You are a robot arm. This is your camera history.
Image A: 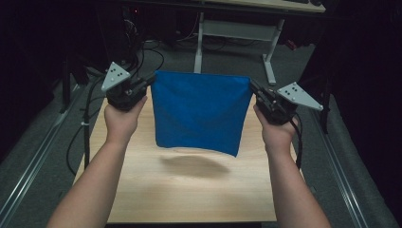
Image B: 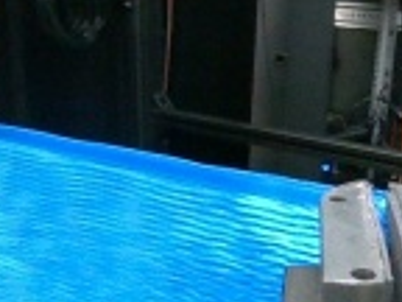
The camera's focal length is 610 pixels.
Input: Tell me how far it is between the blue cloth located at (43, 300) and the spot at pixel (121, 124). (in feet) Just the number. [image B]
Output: 4.9
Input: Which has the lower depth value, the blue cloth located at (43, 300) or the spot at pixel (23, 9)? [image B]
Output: blue cloth located at (43, 300)
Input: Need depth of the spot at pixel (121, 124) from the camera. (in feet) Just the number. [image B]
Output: 5.5
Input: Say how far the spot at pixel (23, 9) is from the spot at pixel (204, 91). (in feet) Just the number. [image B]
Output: 1.5
